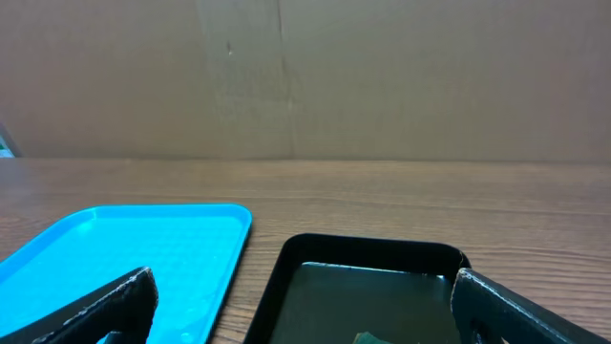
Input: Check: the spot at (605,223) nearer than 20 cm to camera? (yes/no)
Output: No
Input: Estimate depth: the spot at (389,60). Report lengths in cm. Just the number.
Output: 54.2
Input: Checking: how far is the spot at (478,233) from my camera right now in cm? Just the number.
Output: 39.7
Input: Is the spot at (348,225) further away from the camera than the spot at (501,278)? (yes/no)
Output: Yes
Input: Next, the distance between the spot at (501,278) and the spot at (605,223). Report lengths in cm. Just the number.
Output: 20.1
